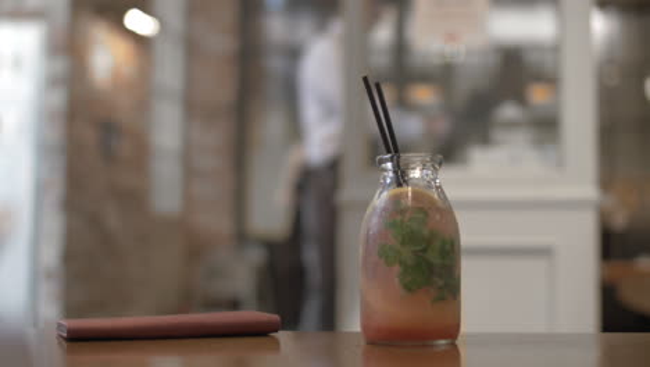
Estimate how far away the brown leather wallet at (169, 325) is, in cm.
107.9
